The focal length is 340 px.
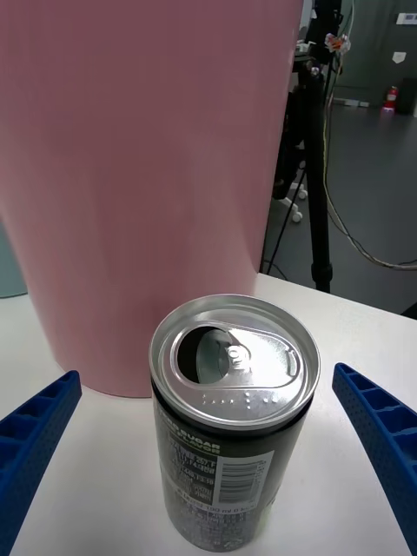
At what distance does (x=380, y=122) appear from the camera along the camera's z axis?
195.27 inches

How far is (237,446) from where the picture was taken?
9.0 centimetres

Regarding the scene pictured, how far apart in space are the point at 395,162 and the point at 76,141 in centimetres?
403.6

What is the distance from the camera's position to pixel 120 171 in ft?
0.390

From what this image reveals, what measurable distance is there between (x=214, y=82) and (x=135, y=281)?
82 mm

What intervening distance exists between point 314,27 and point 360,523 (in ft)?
2.478

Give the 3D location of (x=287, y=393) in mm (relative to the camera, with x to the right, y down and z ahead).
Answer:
(23, 31, 95)

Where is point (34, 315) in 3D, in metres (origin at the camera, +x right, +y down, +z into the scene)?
(-0.132, 0.027, 0.262)

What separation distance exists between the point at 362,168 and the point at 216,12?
3.605 meters

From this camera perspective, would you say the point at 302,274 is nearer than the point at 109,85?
No

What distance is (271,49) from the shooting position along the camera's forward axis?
0.118 metres

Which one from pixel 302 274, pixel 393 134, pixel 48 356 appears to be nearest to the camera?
pixel 48 356

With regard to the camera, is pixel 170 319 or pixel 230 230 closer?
pixel 170 319

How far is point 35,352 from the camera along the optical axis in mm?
233

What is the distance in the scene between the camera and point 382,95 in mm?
5651

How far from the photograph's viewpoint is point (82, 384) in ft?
0.693

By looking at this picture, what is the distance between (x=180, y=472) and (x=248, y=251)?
0.107 metres

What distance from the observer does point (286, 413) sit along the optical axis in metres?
0.089

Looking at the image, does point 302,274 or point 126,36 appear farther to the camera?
point 302,274

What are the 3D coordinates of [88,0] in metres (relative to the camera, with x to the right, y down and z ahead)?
(-0.031, -0.075, 0.090)

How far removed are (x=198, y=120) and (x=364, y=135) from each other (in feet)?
16.184

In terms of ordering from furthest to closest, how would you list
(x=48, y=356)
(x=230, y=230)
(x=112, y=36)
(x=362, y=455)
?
(x=48, y=356), (x=362, y=455), (x=230, y=230), (x=112, y=36)

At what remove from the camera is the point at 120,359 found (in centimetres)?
18.2
